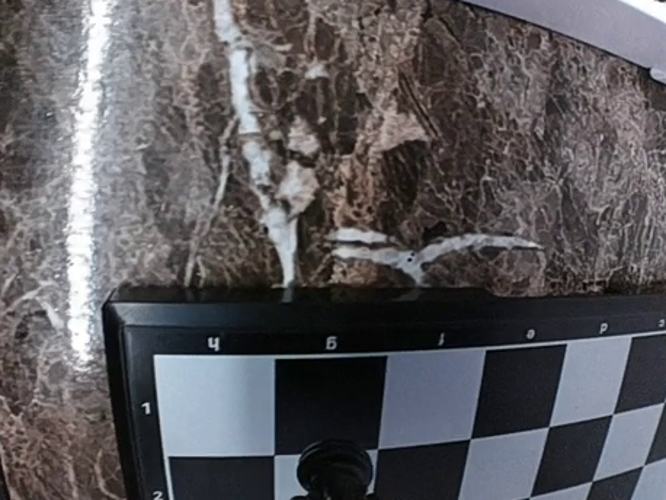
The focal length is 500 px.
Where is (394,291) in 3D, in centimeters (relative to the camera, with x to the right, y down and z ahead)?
(1.9, 1.3, 15.0)

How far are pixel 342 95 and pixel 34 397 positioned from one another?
0.441 feet

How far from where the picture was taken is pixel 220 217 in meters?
0.138

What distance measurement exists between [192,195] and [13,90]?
0.063 metres

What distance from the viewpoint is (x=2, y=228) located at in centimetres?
12.5

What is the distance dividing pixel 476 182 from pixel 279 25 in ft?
0.249

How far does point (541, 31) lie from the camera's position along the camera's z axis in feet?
0.478

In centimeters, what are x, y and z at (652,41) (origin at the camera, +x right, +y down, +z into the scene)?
(10.1, -6.7, 12.7)

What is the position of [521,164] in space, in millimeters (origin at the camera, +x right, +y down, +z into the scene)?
(61, -28, 153)

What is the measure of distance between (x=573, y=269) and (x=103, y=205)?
0.156 metres

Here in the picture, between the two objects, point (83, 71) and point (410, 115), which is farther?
point (410, 115)

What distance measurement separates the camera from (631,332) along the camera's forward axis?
0.511ft

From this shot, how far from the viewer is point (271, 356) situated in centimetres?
13.1

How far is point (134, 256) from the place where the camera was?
5.31 inches

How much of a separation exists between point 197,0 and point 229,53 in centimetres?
1.8

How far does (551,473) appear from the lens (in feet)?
0.529

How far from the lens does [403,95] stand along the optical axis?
5.56 inches

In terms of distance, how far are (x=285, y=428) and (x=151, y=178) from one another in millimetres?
80

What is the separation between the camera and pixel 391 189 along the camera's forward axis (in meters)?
0.146
